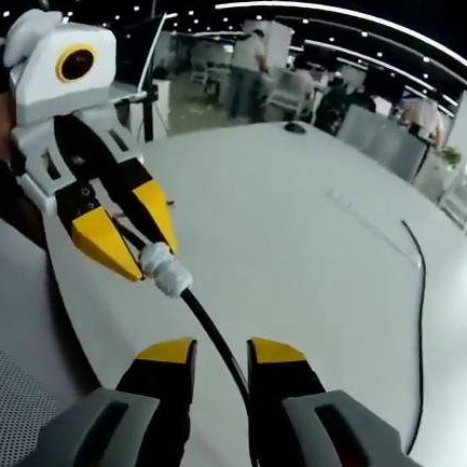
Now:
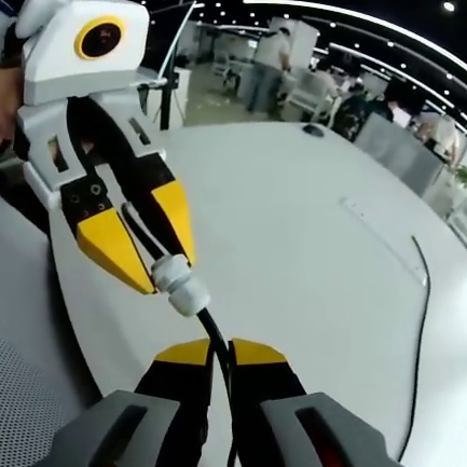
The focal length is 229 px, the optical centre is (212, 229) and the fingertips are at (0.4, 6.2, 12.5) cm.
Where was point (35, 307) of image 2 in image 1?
[37, 317]
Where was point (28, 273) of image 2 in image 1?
[28, 285]
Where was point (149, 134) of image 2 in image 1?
[127, 142]
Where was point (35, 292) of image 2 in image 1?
[35, 302]
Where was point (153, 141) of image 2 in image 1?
[131, 148]
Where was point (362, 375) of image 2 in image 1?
[366, 359]
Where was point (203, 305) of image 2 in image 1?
[185, 285]
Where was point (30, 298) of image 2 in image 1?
[32, 308]
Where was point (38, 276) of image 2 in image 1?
[38, 288]
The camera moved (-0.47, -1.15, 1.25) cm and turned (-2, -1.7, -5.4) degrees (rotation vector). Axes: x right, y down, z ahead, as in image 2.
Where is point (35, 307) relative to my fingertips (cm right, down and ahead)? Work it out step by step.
In image 1: (37, 317)
Lens distortion: too large to triangulate
Depth by eye ≈ 20.2 cm
Right of the camera ≈ -21.5 cm
Down from the camera ≈ 9.4 cm
From the fingertips = (right, down, depth) - fingertips = (-21.5, 9.4, 20.2) - (0.4, 6.2, 12.5) = (-21.9, 3.2, 7.7) cm
Would closing now pinch that exact spot? no
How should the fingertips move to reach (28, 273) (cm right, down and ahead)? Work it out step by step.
In image 1: (28, 285)
Lens distortion: too large to triangulate
Depth by eye ≈ 22.3 cm
Right of the camera ≈ -24.1 cm
Down from the camera ≈ 5.7 cm
From the fingertips = (right, down, depth) - fingertips = (-24.1, 5.7, 22.3) - (0.4, 6.2, 12.5) = (-24.5, -0.5, 9.8) cm
Would closing now pinch that exact spot? no
